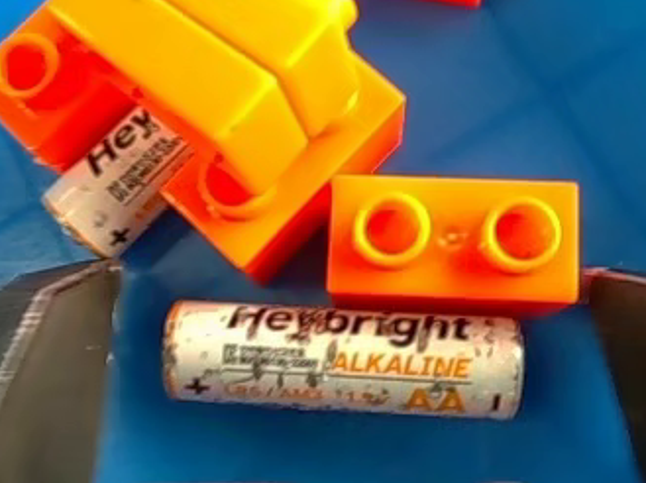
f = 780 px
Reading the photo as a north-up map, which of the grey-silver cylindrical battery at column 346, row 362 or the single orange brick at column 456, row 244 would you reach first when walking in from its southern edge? The grey-silver cylindrical battery
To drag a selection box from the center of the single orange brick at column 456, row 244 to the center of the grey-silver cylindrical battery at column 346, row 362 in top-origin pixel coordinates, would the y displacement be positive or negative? Positive
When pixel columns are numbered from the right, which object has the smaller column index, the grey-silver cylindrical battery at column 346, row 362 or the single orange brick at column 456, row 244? The single orange brick
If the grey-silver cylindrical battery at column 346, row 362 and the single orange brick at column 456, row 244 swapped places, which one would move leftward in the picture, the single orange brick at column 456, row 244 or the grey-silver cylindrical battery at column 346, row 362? The single orange brick
